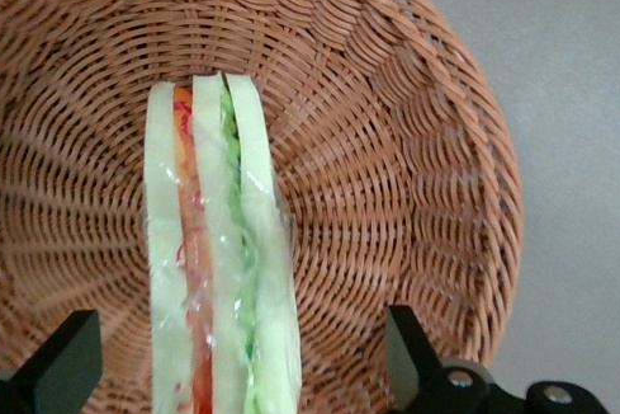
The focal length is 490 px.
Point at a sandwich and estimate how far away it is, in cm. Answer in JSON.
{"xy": [227, 367], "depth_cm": 15.6}
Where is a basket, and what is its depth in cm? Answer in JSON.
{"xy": [41, 37], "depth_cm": 22.6}
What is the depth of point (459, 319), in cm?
22.2
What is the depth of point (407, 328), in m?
0.13
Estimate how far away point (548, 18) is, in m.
0.24
